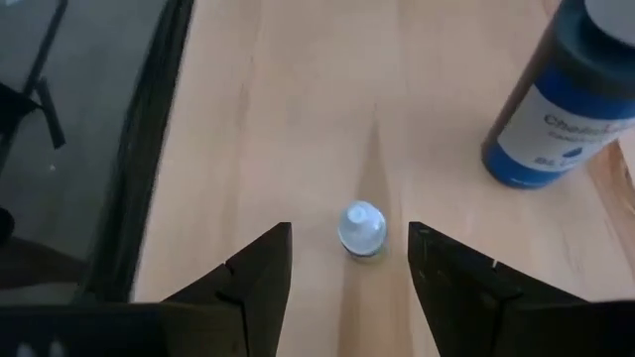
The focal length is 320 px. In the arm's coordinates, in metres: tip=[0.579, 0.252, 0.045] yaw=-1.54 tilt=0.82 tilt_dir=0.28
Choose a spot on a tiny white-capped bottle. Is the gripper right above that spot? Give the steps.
Tiny white-capped bottle: pixel (361, 230)
Spot straight below the gripper: (354, 234)
Error right in the image: about 0.003 m
Error up in the image: about 0.001 m
Image right, in the arm's axes = (cos(yaw), sin(yaw)) = (cos(-1.54), sin(-1.54)) = (0.031, -1.000)
Image up, in the arm's axes = (-sin(yaw), cos(yaw)) = (1.000, 0.031)
Move = error right * image right + error up * image up = 0.003 * (0.031, -1.000) + 0.001 * (1.000, 0.031) = (0.001, -0.003) m
Goal = tip + move = (0.579, 0.252) + (0.001, -0.003) = (0.580, 0.249) m
Distance to move = sqrt(0.001^2 + (-0.003)^2) = 0.003 m
Lined up (within 0.02 m)? 0.003 < 0.02, so yes
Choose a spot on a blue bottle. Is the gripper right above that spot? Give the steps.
Blue bottle: pixel (566, 94)
Spot straight below the gripper: (354, 234)
Error right in the image: about 0.065 m
Error up in the image: about 0.031 m
Image right, in the arm's axes = (cos(yaw), sin(yaw)) = (cos(-1.54), sin(-1.54)) = (0.031, -1.000)
Image up, in the arm's axes = (-sin(yaw), cos(yaw)) = (1.000, 0.031)
Move = error right * image right + error up * image up = 0.065 * (0.031, -1.000) + 0.031 * (1.000, 0.031) = (0.033, -0.064) m
Goal = tip + move = (0.579, 0.252) + (0.033, -0.064) = (0.612, 0.188) m
Distance to move = sqrt(0.033^2 + (-0.064)^2) = 0.072 m
Lined up (within 0.02 m)? 0.072 >= 0.02, so no
